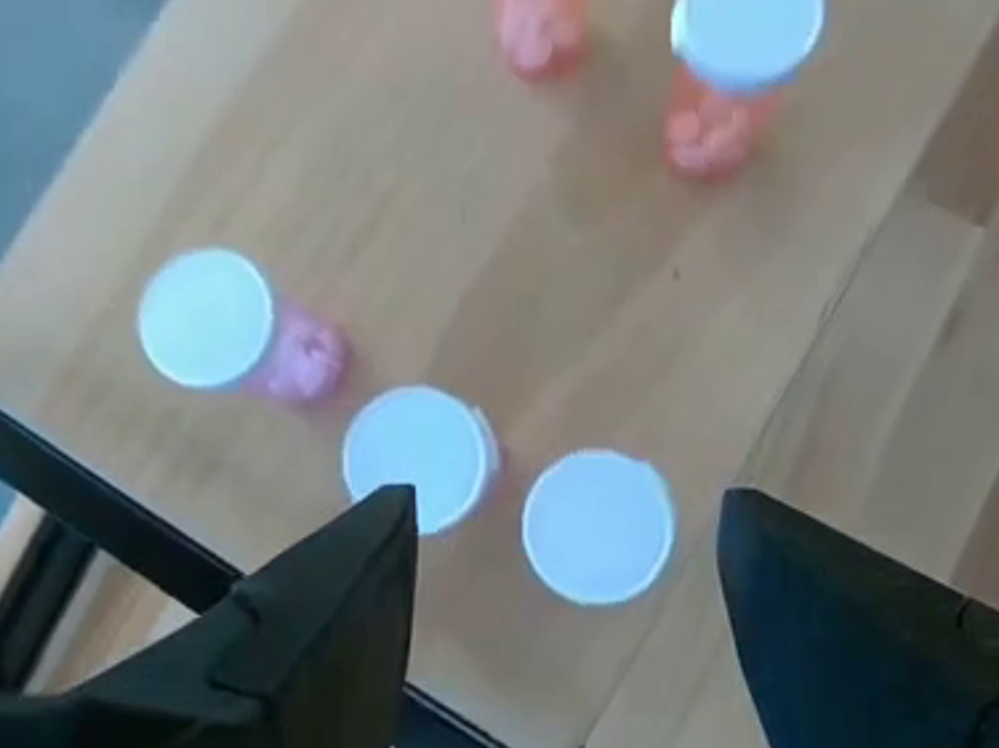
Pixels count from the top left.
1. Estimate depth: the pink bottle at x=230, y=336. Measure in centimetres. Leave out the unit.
15.9
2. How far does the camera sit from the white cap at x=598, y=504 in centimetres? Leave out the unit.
15.0
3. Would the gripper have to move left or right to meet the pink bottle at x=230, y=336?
left
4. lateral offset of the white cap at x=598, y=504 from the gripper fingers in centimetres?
right: 0.6
